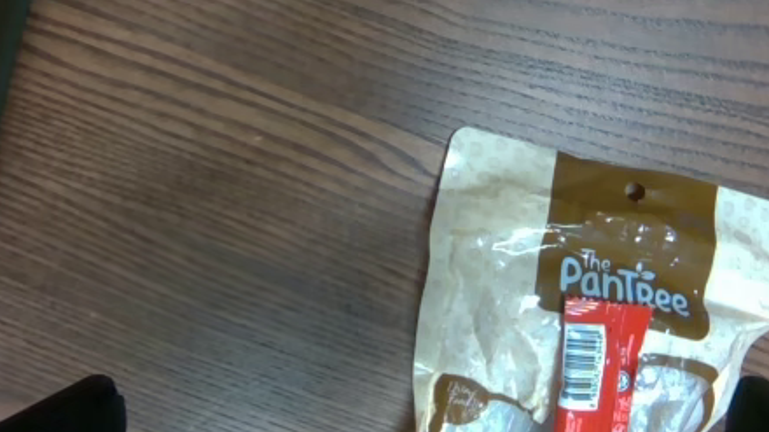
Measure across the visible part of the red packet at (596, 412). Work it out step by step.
Actual size ~ 2.7 cm
Opposite edges: (558, 408), (627, 416)
Size in pixels = sqrt((627 - 558)**2 + (416 - 408)**2) = 69 px
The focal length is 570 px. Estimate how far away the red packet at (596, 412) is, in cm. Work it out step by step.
Depth = focal length * actual size / size in pixels = 570 * 2.7 / 69 = 22.3 cm
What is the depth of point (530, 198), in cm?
22.6
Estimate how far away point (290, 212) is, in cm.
23.5
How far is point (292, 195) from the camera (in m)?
0.234
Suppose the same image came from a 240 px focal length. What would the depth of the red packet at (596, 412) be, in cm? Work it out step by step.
Depth = focal length * actual size / size in pixels = 240 * 2.7 / 69 = 9.4 cm
